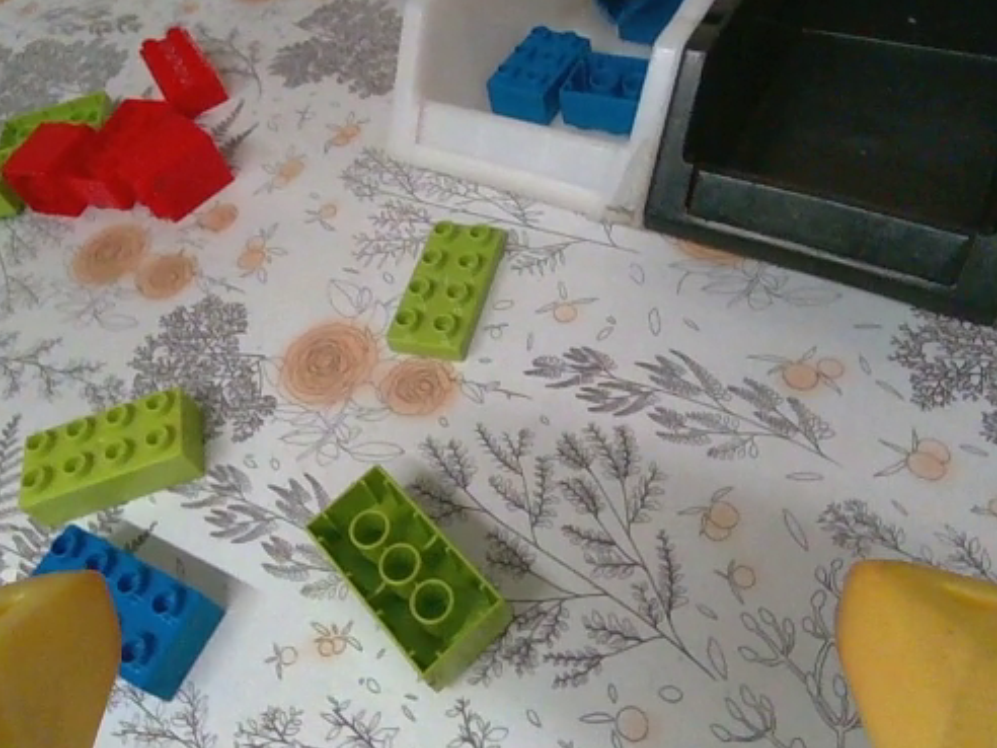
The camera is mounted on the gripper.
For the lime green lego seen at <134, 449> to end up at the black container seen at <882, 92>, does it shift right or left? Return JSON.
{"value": "right"}
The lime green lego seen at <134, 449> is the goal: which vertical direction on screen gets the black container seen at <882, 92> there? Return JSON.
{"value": "down"}
